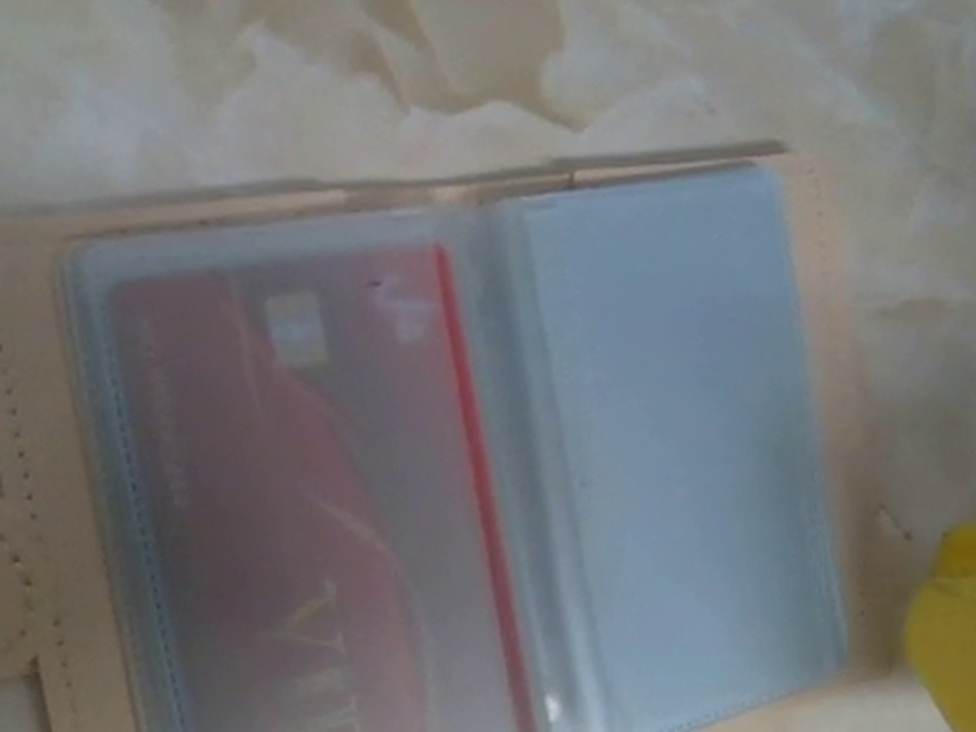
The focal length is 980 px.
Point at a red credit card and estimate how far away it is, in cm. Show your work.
Position in the image: (312, 496)
Edges: (154, 580), (494, 517)
Size in the image = √((494 − 154)² + (580 − 517)²) = 346 px
Real size ≈ 5.4 cm
Distance from the camera = focal length × real size / size in the image = 980 × 5.4 / 346 = 15.3 cm
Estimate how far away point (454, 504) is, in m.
0.154
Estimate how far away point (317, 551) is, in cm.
14.6
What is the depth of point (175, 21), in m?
0.149
